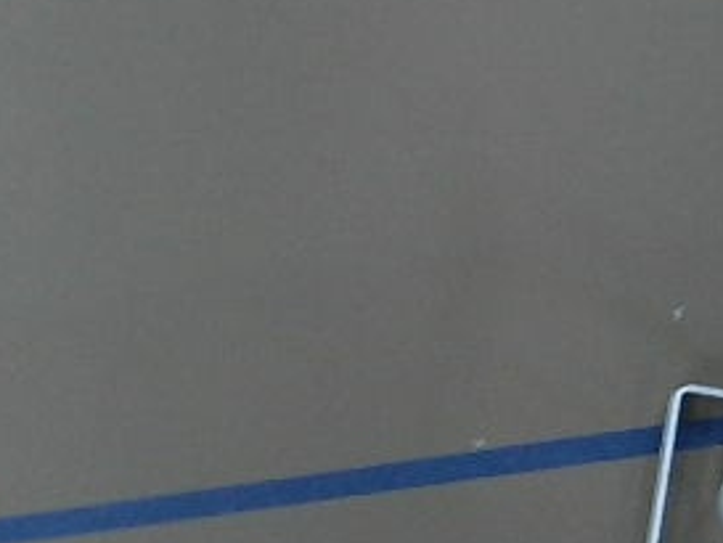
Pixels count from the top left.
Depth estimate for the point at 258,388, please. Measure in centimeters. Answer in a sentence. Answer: The point at 258,388 has a depth from the camera of 46.0 cm.
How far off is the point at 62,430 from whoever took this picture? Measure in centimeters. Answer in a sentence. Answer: The point at 62,430 lies at roughly 46.6 cm from the camera.
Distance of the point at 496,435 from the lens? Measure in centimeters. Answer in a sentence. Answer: Seen from the camera, the point at 496,435 lies at a depth of 44.8 cm.
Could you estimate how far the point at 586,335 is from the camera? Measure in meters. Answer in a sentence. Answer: The point at 586,335 has a depth from the camera of 0.449 m.
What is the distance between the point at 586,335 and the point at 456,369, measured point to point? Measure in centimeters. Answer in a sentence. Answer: The actual distance between the point at 586,335 and the point at 456,369 is close to 4.9 cm.
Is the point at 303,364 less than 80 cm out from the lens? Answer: yes
